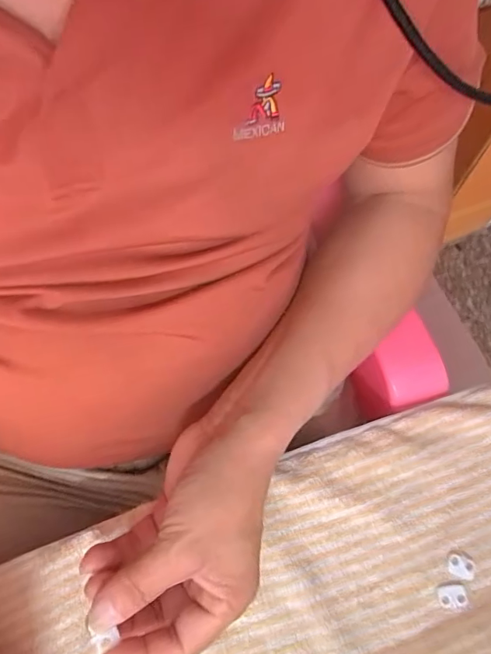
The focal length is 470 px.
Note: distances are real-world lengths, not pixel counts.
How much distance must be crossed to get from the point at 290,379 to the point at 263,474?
0.194ft

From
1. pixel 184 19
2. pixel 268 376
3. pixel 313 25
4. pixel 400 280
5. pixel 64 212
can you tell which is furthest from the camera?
pixel 400 280

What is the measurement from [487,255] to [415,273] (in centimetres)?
74.3

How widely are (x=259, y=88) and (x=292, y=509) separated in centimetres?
25.9

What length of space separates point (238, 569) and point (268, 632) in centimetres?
7.8

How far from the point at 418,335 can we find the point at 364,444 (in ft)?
0.33

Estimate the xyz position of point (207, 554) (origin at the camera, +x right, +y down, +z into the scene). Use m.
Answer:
(-0.019, 0.115, 0.236)

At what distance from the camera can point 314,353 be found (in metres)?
0.29

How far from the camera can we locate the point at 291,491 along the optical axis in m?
0.32

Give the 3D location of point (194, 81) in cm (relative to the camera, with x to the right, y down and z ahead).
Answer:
(-2.3, -10.9, 20.7)

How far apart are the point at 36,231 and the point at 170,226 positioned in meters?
0.07

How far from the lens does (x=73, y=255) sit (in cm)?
25.0

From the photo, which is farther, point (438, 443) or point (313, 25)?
point (438, 443)

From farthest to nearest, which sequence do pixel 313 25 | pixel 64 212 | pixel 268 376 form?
pixel 268 376, pixel 64 212, pixel 313 25

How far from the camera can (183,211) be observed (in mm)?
255

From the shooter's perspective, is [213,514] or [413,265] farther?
[413,265]

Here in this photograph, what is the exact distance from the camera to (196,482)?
0.806 feet

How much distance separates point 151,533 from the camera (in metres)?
0.29

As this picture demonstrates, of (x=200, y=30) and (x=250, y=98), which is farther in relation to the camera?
(x=250, y=98)

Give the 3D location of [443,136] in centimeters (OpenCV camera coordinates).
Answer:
(12.6, -12.2, 29.8)

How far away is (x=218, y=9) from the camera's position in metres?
0.19

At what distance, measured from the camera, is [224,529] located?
0.24 meters

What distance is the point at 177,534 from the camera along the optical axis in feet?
0.78
